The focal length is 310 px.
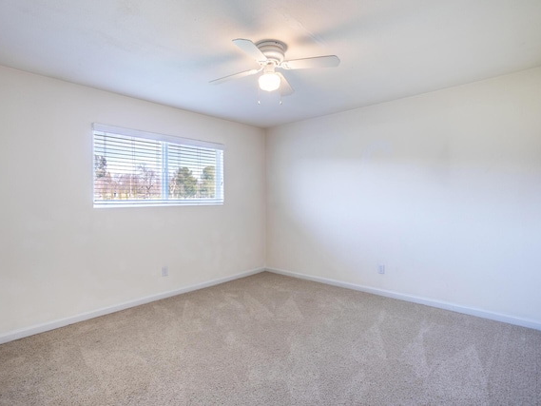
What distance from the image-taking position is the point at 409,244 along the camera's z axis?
11.9ft

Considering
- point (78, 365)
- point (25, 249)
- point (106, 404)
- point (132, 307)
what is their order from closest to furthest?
1. point (106, 404)
2. point (78, 365)
3. point (25, 249)
4. point (132, 307)

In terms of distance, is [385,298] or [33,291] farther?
[385,298]

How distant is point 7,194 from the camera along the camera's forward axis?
2.59 meters

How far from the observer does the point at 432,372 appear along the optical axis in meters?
2.19

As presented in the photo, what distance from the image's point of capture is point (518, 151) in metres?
2.96

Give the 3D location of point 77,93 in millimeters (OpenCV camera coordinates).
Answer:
(-1922, -1087, 2992)

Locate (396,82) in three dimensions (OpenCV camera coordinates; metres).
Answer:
(1.24, -1.20, 3.09)

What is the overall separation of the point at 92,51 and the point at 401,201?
11.2 feet

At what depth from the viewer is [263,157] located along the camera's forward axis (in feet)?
16.6

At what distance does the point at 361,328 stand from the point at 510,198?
1.88m

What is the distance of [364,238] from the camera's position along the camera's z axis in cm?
400

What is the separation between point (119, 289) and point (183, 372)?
160 cm

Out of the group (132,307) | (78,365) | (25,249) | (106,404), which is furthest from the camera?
(132,307)

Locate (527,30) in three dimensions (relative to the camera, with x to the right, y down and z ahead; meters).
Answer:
(1.78, -1.20, 2.20)

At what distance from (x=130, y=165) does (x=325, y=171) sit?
2539mm

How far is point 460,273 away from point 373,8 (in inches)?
108

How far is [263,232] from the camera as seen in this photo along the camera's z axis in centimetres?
510

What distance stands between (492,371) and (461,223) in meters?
1.50

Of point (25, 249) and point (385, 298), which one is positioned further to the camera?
point (385, 298)

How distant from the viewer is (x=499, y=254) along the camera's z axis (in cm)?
307

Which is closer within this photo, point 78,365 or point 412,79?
point 78,365

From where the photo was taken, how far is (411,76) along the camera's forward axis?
295cm
